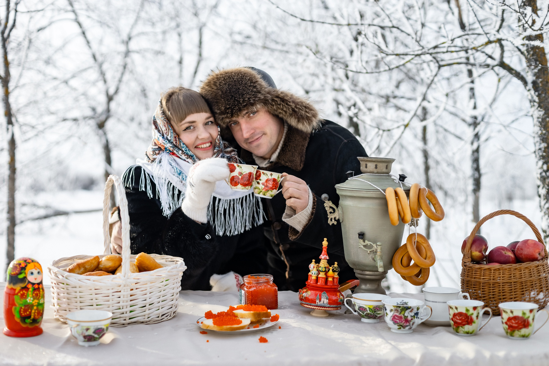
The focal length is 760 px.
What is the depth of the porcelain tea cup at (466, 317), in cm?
168.7
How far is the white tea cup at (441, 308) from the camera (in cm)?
185.2
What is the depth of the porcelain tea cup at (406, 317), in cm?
176.1
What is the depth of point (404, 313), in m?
1.724
